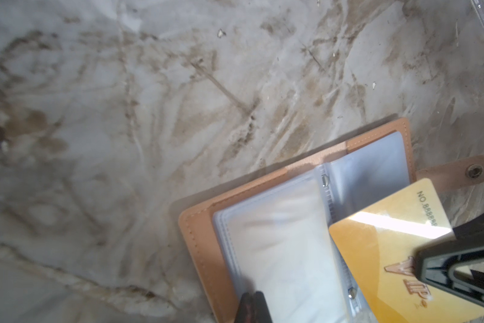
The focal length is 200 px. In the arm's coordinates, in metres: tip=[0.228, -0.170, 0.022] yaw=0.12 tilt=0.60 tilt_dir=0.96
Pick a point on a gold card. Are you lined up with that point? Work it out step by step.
Gold card: pixel (378, 237)
Where the gripper would land if lowered vertically: (243, 291)
Offset right in the image ≈ 0.070 m
Offset up in the image ≈ 0.024 m
Image right, in the arm's axes = (cos(yaw), sin(yaw)) = (cos(0.12), sin(0.12)) = (0.993, 0.120)
Image up, in the arm's axes = (-sin(yaw), cos(yaw)) = (-0.120, 0.993)
Move = offset right * image right + offset up * image up = 0.070 * (0.993, 0.120) + 0.024 * (-0.120, 0.993) = (0.067, 0.032) m
New position = tip + move = (0.228, -0.170) + (0.067, 0.032) = (0.295, -0.138) m
Distance to move = sqrt(0.067^2 + 0.032^2) = 0.074 m
Lined up (within 0.02 m)? 0.074 >= 0.02, so no
